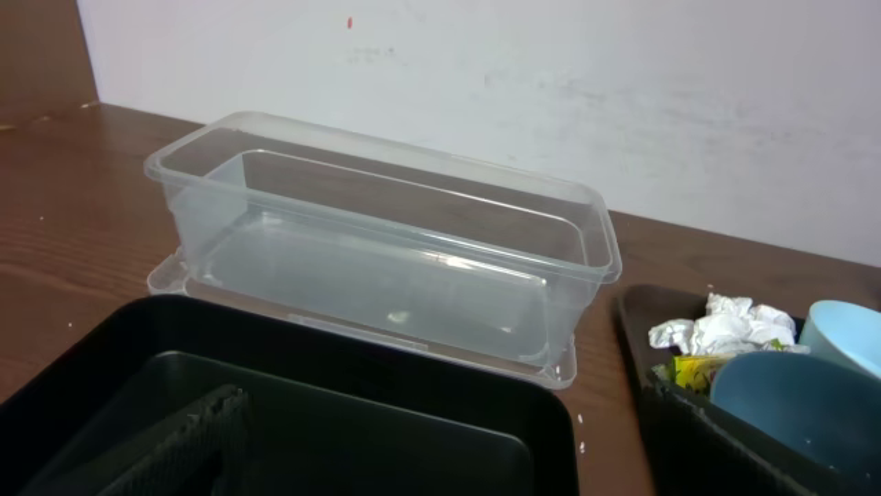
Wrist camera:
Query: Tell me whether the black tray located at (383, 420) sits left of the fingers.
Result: Yes.
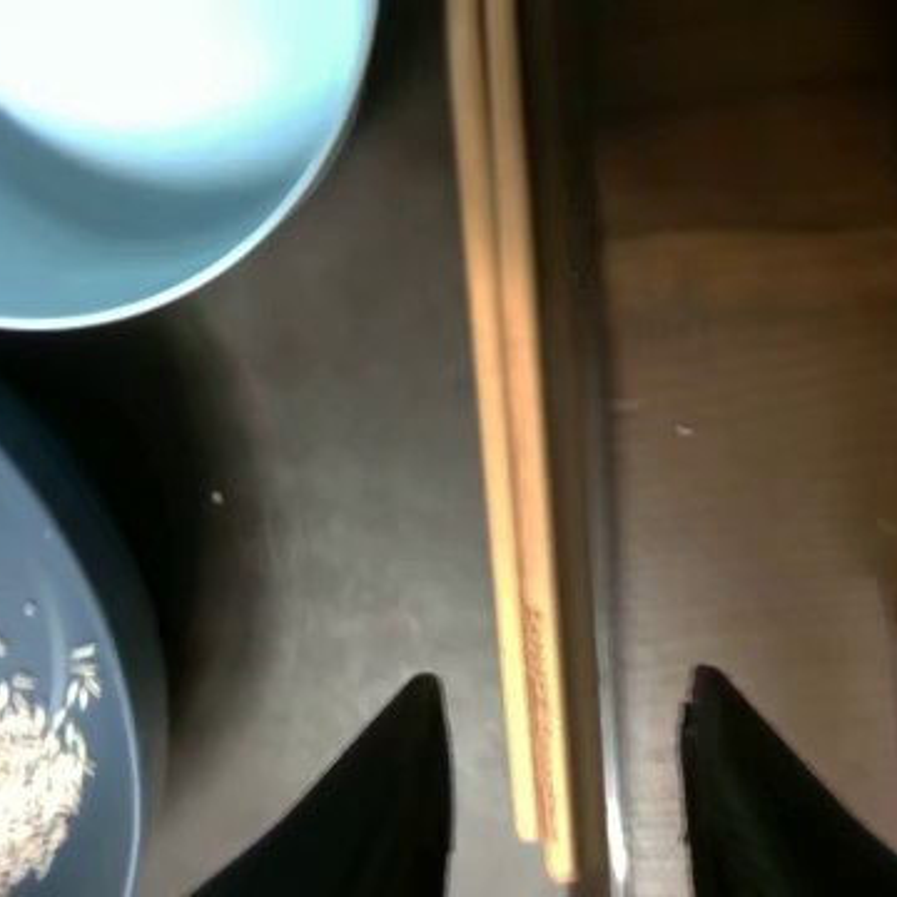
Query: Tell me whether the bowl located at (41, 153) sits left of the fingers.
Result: Yes.
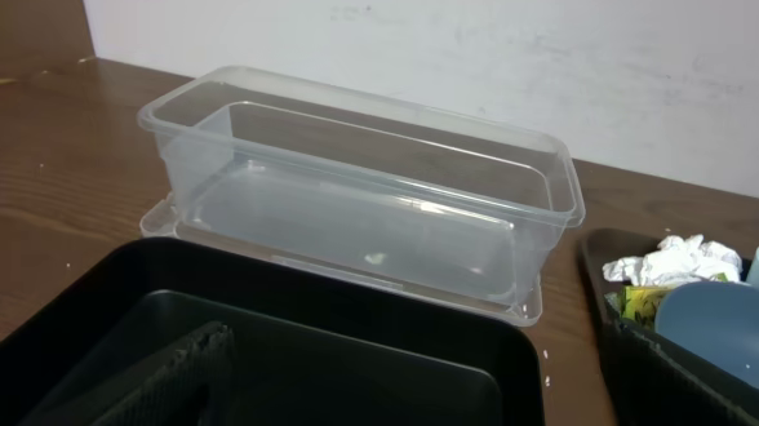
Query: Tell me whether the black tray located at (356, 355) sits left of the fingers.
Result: Yes.
